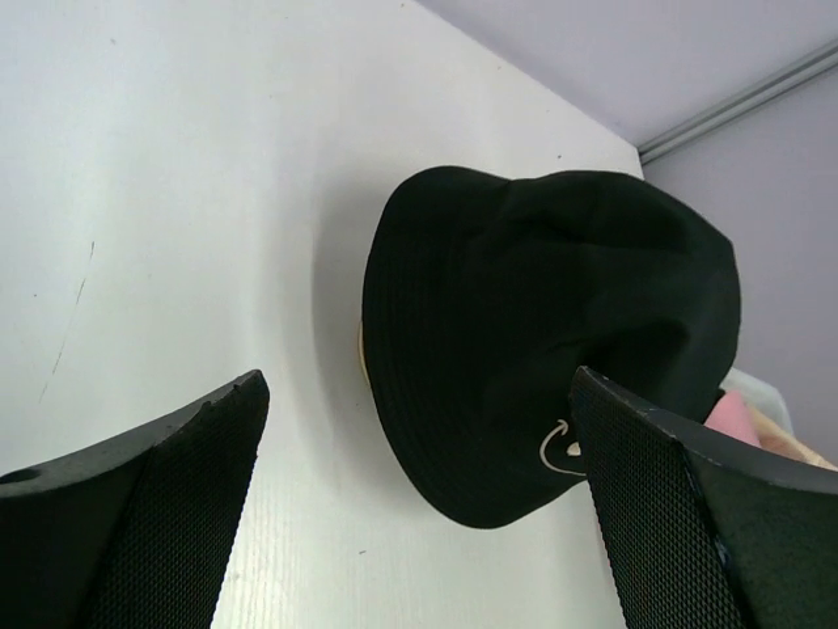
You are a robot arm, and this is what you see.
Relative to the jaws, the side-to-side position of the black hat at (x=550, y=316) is 0.070 metres to the right.
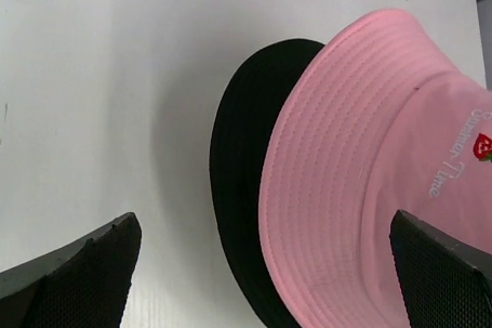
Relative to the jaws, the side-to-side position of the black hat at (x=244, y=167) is 0.014 metres to the left.
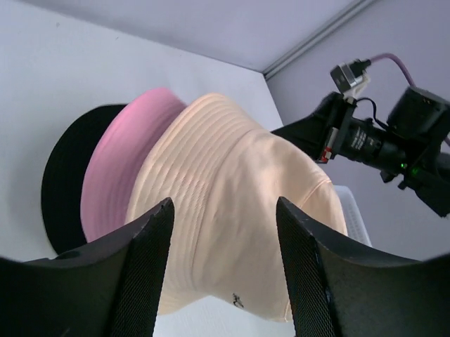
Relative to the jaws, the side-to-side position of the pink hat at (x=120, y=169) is 0.090 metres to the left.
